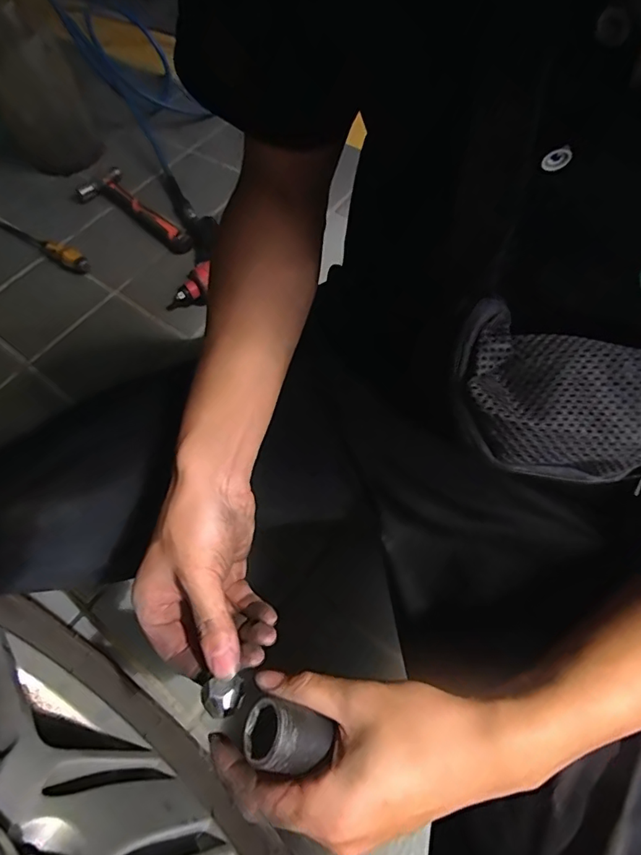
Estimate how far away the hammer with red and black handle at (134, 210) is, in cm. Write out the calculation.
Endpoints: (77, 188), (190, 249)
True size ≈ 28.1 cm
Size in the image = sqrt((190 - 77)^2 + (249 - 188)^2) = 128 px
Focal length ≈ 480 px
Distance from the camera = focal length * true size / size in the image = 480 * 28.1 / 128 = 105.4 cm
